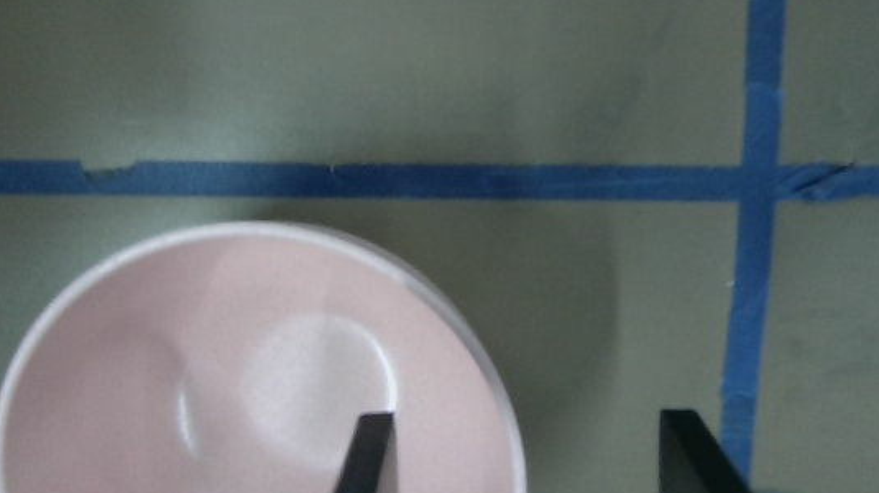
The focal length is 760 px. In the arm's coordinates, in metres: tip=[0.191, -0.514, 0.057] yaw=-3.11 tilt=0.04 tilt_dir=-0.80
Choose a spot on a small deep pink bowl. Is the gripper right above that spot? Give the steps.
Small deep pink bowl: pixel (183, 396)
Where the gripper would land: (518, 362)
Offset right in the picture: about -0.096 m
Offset up in the picture: about -0.008 m
Picture right, in the arm's axes = (cos(yaw), sin(yaw)) = (cos(-3.11), sin(-3.11)) = (-1.000, -0.032)
Picture up, in the arm's axes = (-sin(yaw), cos(yaw)) = (0.032, -1.000)
Move = offset right * picture right + offset up * picture up = -0.096 * (-1.000, -0.032) + (-0.008) * (0.032, -1.000) = (0.096, 0.011) m
New position = tip + move = (0.191, -0.514) + (0.096, 0.011) = (0.287, -0.503) m
Length of the move = sqrt(0.096^2 + 0.011^2) = 0.097 m
Lined up (within 0.02 m)? 0.097 >= 0.02, so no
